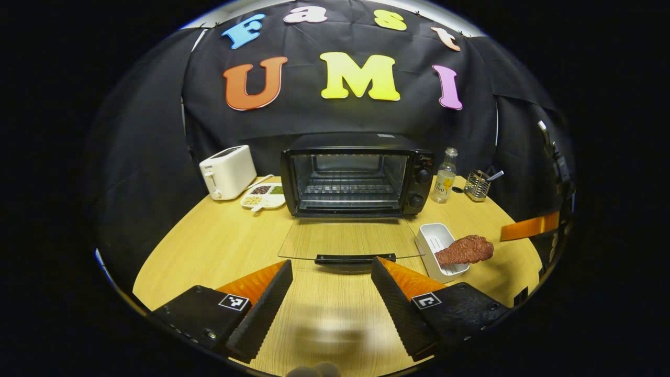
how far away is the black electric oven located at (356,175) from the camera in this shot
53.9 cm
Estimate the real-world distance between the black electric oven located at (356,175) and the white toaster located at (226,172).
42.0 cm
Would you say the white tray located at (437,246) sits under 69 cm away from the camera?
yes
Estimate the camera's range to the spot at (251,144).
63.6 cm
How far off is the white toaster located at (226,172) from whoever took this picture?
44.1 cm
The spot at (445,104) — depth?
56.5 cm
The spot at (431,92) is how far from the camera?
54.9 cm
